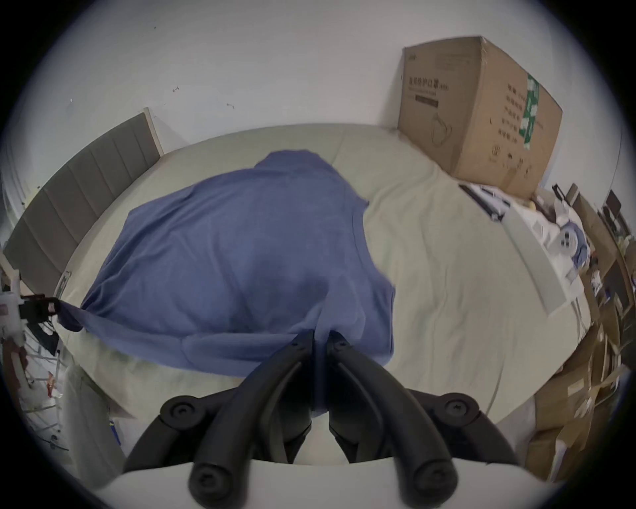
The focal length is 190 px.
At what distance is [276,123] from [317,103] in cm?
24.6

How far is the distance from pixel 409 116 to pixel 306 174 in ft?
2.415

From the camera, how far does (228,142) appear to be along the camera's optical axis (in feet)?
2.341

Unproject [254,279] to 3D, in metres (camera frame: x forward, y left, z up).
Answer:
(0.245, 0.085, -0.033)

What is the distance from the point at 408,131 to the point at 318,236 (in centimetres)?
85.1

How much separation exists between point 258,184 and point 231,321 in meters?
0.304

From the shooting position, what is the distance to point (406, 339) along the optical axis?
19.6 cm

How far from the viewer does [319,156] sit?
48.6 centimetres

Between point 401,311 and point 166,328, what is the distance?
1.043 ft

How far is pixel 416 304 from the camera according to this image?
0.224 m

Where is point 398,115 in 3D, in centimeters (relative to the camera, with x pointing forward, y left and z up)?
(79.9, -44.7, 77.3)

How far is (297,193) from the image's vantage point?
359mm

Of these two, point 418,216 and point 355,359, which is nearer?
point 355,359

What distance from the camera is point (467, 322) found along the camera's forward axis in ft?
0.652

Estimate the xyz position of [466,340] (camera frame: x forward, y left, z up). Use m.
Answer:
(0.183, -0.198, -0.114)

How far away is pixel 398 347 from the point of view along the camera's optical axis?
19.1 cm

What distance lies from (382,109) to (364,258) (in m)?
0.985

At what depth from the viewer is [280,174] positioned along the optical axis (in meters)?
0.408

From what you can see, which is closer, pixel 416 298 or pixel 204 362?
pixel 204 362

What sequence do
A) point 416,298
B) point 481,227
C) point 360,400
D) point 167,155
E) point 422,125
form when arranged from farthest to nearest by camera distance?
point 167,155, point 422,125, point 481,227, point 416,298, point 360,400

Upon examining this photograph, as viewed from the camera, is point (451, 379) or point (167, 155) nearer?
point (451, 379)

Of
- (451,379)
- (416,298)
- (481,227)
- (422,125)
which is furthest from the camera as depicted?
(422,125)

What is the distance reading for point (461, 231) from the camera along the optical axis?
31.0 centimetres
